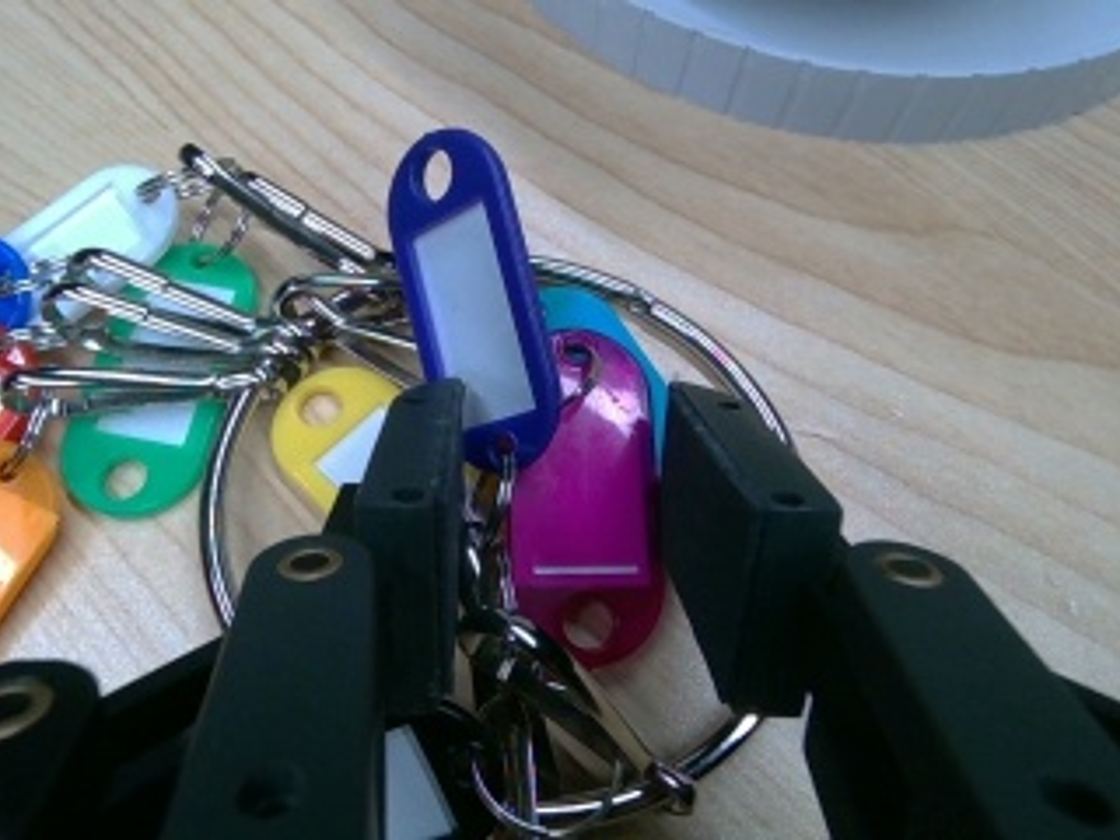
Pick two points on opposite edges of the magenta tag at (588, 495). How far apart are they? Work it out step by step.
True size ~ 4.5 cm
Opposite edges: (588, 334), (588, 666)
Apparent size = 666 - 334 = 332 px
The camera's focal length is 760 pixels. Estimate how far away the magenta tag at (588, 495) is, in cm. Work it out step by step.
Distance from the camera = focal length * true size / apparent size = 760 * 4.5 / 332 = 10.3 cm
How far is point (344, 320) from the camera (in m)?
0.114
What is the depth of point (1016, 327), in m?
0.128
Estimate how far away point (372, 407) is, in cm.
11.0
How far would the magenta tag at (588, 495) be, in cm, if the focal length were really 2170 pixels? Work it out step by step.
Distance from the camera = focal length * true size / apparent size = 2170 * 4.5 / 332 = 29.4 cm
